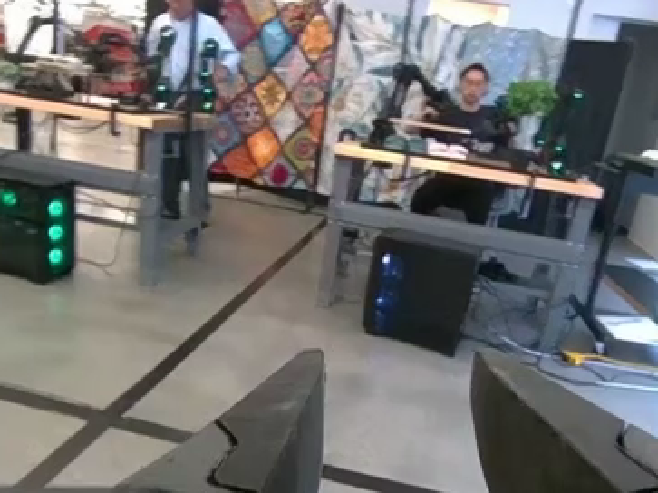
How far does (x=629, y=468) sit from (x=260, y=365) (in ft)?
7.919

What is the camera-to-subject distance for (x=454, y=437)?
2079 mm

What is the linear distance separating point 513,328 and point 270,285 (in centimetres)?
135.5

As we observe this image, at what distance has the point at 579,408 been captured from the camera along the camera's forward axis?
0.252 ft

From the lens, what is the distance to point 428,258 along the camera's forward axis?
2.745 m

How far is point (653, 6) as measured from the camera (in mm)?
3847

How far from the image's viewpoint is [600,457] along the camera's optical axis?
6.4 cm

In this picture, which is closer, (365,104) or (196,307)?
(196,307)

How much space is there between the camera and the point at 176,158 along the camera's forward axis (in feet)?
11.645

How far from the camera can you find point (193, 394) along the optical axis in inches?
83.47

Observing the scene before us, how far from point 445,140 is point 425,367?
1196mm

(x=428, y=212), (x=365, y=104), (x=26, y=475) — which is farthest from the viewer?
(x=365, y=104)

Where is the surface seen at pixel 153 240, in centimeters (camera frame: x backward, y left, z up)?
(-312.0, 92.9, 3.0)

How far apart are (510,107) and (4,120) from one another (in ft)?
9.411

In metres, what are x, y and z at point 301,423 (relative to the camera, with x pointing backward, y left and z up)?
(-0.080, 0.004, -0.024)

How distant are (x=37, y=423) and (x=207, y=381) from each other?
60.9 cm

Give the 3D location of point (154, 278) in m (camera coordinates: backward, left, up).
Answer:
(-3.153, 0.932, -0.173)

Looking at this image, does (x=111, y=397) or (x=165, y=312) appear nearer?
(x=111, y=397)

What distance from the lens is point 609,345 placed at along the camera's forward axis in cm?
299.7

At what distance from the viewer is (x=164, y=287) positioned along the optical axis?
308.1cm

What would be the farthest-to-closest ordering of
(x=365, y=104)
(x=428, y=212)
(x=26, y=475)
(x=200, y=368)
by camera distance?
(x=365, y=104)
(x=428, y=212)
(x=200, y=368)
(x=26, y=475)

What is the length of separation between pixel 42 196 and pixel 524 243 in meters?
2.353

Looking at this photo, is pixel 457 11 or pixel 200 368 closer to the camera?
pixel 200 368
